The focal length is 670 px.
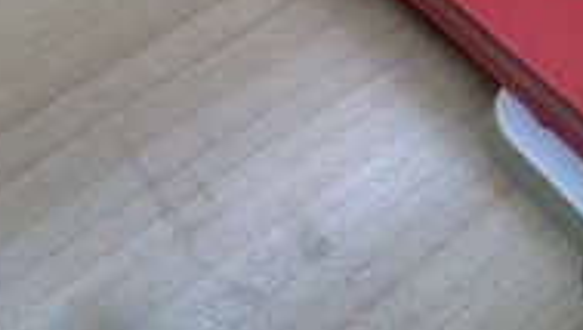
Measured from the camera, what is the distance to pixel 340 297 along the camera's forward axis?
0.132 m

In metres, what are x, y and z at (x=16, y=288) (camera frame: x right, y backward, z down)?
(-0.055, -0.129, 0.025)

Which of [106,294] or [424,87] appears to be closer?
[106,294]

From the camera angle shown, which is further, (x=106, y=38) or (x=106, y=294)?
(x=106, y=38)

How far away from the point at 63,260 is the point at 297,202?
1.93 inches

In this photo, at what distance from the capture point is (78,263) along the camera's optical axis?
5.18 inches

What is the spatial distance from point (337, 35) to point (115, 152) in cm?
5.7

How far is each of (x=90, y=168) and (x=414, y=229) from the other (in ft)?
0.223

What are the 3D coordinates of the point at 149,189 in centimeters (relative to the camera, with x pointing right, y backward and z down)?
(-3.0, -13.8, 0.5)

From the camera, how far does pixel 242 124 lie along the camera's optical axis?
5.71 inches

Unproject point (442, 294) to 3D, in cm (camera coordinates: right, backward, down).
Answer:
(2.8, -13.3, 2.4)

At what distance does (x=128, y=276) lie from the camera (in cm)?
13.1

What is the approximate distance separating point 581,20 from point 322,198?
60 mm

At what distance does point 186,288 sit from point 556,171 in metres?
0.074

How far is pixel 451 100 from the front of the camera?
0.490ft

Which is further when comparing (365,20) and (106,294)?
(365,20)

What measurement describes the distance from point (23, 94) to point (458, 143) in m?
0.096

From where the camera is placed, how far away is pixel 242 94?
0.148m

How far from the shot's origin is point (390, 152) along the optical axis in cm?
14.4

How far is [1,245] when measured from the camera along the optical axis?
132 mm

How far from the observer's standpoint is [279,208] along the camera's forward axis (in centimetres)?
13.8
